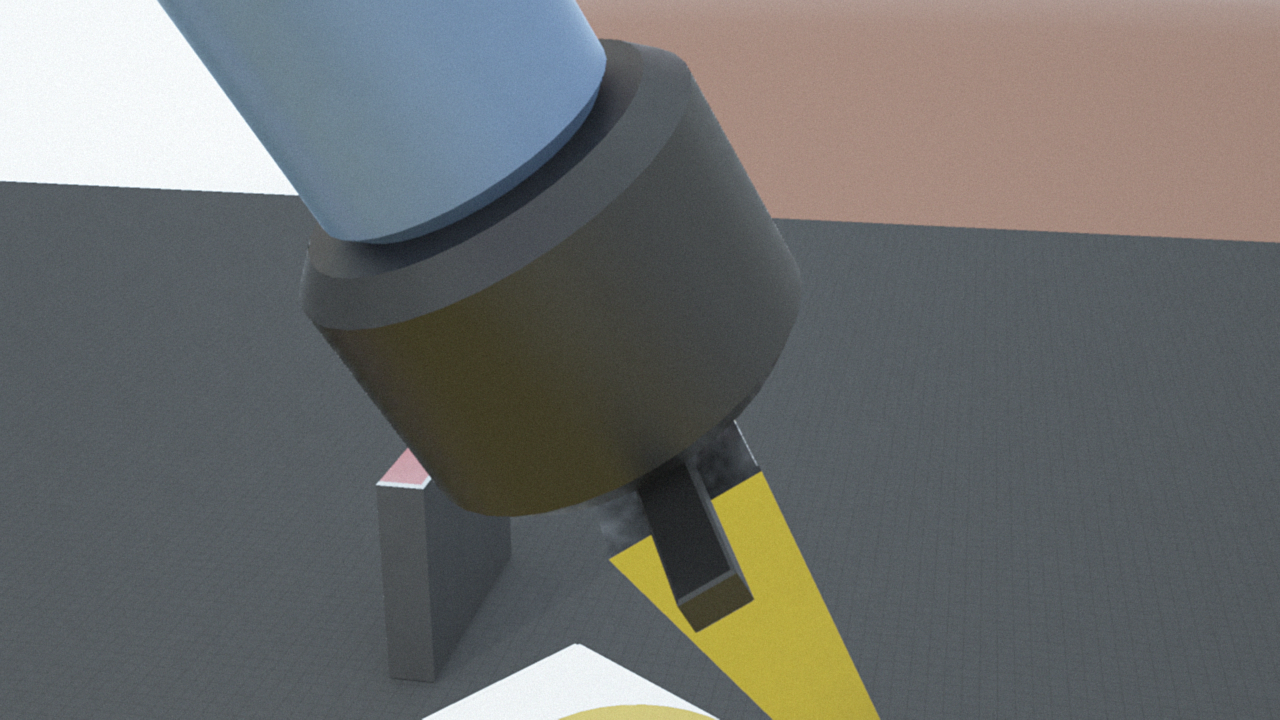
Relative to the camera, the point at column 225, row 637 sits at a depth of 2.48 m.
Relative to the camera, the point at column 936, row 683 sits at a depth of 2.34 m.
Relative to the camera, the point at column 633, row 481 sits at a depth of 0.22 m.
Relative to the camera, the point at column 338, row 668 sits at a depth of 2.39 m.
